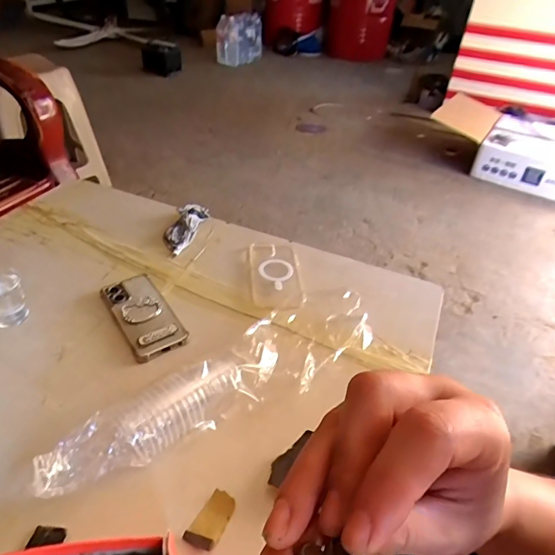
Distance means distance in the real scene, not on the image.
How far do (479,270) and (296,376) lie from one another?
1.151 m

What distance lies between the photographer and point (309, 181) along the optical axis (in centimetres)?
176.3

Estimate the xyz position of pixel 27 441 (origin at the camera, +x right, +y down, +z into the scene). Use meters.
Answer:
(-0.281, 0.184, 0.477)

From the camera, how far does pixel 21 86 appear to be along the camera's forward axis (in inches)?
43.44

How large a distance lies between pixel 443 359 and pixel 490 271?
0.484m

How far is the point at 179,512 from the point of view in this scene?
424 millimetres

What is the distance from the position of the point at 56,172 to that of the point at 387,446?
4.421ft

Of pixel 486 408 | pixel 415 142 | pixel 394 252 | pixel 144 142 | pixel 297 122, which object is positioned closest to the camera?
pixel 486 408

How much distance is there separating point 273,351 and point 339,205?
1.284 meters

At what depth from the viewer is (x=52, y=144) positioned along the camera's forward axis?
121.6cm

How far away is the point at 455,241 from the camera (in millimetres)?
1584

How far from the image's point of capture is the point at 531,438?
3.153 feet

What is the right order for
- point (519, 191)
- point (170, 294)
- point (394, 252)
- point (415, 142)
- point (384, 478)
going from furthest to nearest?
point (415, 142) > point (519, 191) > point (394, 252) > point (170, 294) > point (384, 478)

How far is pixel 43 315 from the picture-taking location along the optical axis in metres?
0.626

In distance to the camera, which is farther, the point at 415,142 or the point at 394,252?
the point at 415,142

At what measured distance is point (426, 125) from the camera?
2361 mm

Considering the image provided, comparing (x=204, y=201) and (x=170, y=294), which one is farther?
(x=204, y=201)

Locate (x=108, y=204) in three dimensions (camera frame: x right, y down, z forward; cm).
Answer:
(-33.6, -14.5, 84.6)

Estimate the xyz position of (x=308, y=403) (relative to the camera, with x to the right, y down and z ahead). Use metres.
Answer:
(0.036, 0.150, 0.505)

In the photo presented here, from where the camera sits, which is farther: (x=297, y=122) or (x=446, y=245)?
(x=297, y=122)

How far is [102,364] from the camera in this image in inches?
22.12

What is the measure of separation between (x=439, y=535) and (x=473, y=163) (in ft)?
6.546

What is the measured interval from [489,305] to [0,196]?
1.431m
